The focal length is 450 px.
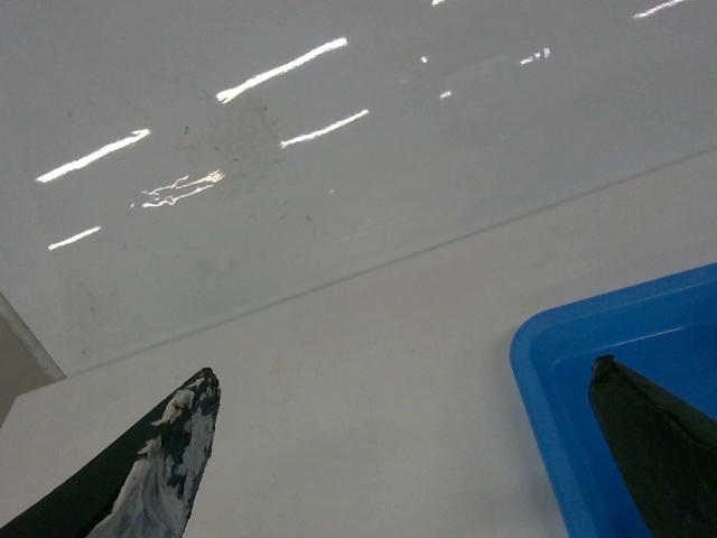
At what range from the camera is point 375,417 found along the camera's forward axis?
334 mm

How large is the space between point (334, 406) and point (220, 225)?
211 mm

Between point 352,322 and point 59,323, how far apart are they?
0.32 meters

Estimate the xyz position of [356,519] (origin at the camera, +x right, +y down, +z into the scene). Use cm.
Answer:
(-0.7, 15.6, 29.2)

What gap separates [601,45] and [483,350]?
0.884 ft

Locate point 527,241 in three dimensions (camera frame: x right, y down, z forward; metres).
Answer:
(0.138, -0.033, 0.393)

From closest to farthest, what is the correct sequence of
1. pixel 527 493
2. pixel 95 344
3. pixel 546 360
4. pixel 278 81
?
pixel 527 493, pixel 546 360, pixel 278 81, pixel 95 344

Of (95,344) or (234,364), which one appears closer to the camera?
(234,364)

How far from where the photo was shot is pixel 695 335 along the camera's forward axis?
0.28 m

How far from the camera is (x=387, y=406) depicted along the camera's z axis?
0.34m

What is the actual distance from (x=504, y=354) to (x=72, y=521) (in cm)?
29.9

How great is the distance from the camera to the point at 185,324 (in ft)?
1.59

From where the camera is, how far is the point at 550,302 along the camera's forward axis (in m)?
0.34

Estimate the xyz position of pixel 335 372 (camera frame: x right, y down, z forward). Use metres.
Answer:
(-0.027, 0.078, 0.378)

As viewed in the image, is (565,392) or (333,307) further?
(333,307)

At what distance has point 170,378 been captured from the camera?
17.49 inches

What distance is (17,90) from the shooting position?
0.40 m

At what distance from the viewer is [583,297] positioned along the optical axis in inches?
13.06

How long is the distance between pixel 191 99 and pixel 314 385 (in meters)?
0.27

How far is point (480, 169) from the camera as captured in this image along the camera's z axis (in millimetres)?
412

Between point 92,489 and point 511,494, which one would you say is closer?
point 92,489

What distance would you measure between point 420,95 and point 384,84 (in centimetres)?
3.2

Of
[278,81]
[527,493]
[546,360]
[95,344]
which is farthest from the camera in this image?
[95,344]
